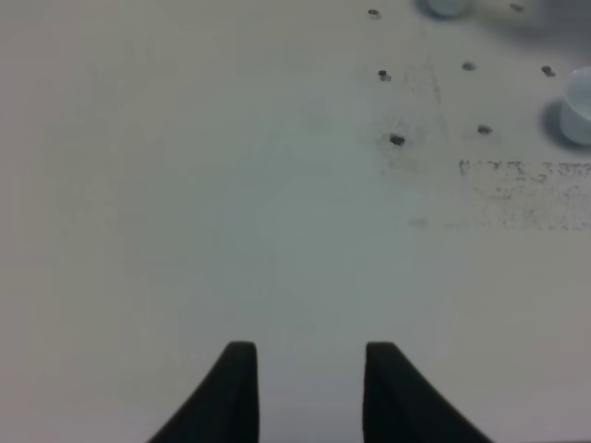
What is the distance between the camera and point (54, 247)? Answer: Its depth is about 36.9 centimetres.
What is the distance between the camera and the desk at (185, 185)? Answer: Its depth is about 39.9 centimetres.
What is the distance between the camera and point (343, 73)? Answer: Its depth is about 46.3 centimetres.
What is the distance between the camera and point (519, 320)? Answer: Its depth is about 35.3 centimetres.
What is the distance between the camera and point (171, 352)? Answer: Its depth is about 33.4 centimetres.
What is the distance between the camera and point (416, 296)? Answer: Its depth is about 35.9 centimetres.
